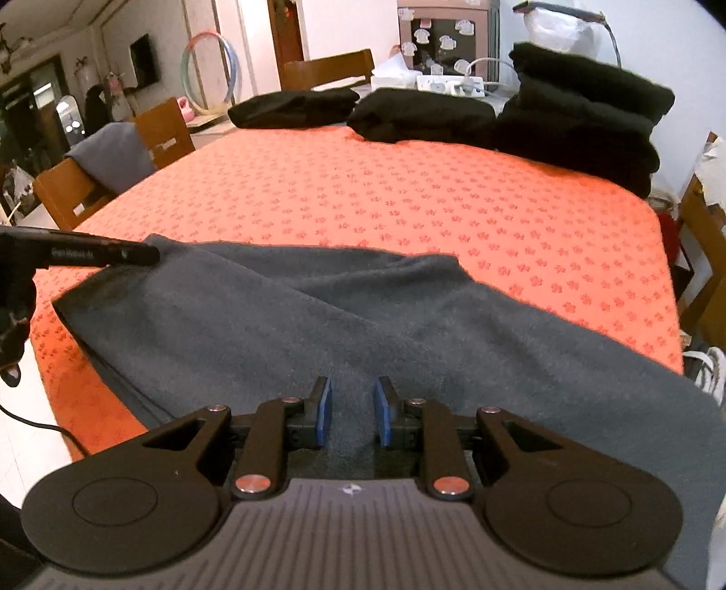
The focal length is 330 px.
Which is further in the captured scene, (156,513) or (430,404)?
(430,404)

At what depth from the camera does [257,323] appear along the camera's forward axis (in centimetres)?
20.4

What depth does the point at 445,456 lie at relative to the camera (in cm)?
6.9

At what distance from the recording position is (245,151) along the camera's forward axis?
54.3 cm

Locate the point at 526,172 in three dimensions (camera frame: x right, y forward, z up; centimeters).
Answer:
(24.2, 40.3, 18.5)

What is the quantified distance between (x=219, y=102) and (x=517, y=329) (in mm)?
3746

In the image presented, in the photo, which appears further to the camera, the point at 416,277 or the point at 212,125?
the point at 212,125

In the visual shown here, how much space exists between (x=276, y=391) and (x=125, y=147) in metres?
0.686

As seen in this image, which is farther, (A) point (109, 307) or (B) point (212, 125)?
(B) point (212, 125)

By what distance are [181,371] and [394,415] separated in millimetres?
138

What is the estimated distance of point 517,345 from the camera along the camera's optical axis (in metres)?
0.184

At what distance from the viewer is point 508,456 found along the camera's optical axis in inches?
2.60

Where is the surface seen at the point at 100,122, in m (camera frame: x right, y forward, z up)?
(-3.446, 3.202, 2.513)

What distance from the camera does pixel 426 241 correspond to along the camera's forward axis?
12.13 inches

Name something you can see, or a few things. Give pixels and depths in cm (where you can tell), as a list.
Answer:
- grey cloth (363, 317)
- white power strip (448, 84): 71.4 cm
- orange tablecloth (453, 204): 34.9 cm
- pinkish cabinet (447, 32): 71.7 cm
- white bag (563, 25)
- striped hoop (207, 73)

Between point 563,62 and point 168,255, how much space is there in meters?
0.546

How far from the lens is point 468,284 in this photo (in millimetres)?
234

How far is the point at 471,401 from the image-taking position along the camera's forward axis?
0.495 ft
